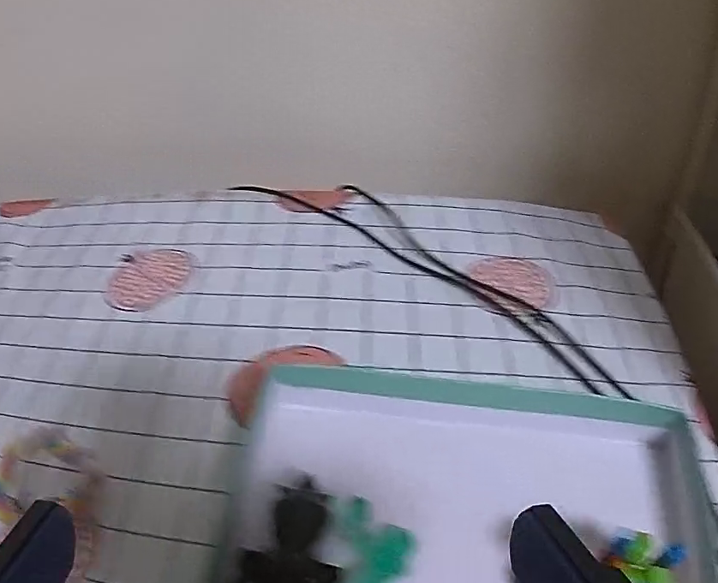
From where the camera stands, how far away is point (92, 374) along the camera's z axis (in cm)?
29.4

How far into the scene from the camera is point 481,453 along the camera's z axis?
0.845 feet

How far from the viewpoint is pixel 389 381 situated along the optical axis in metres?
0.26

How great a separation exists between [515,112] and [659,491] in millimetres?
332

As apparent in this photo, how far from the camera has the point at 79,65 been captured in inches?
16.31

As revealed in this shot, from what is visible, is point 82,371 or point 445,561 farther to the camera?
point 82,371

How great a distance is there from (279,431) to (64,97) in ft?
1.31

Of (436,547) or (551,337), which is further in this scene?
(551,337)

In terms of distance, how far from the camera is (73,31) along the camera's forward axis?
0.39 meters

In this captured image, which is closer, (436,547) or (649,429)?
(436,547)

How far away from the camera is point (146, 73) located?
0.42 metres

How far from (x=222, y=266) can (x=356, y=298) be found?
0.337 ft

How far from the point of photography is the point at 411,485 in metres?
0.24

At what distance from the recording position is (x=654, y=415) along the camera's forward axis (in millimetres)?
250

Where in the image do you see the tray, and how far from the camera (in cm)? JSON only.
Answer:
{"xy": [459, 407], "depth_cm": 26.6}

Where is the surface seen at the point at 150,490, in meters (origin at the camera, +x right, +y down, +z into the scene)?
(-0.105, 0.100, 0.238)

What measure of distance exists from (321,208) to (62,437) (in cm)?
26.9

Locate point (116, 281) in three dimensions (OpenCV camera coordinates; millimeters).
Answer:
(-178, -10, 362)
